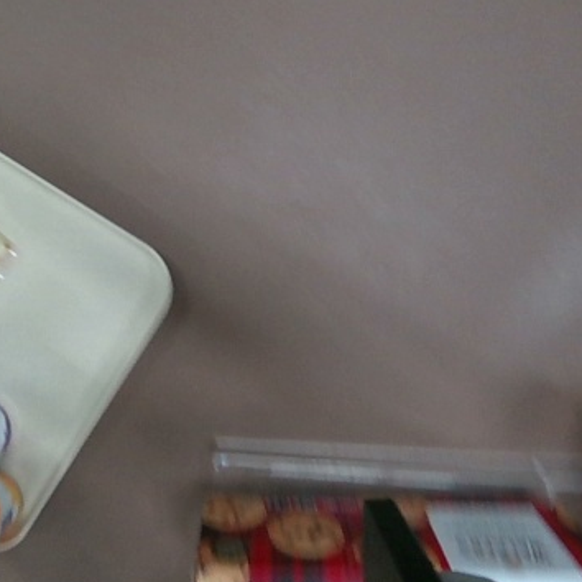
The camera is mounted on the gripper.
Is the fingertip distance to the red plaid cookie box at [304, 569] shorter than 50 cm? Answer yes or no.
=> yes
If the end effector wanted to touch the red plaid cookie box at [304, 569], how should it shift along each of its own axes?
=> right by 5.6 cm, down by 13.3 cm, forward by 19.0 cm
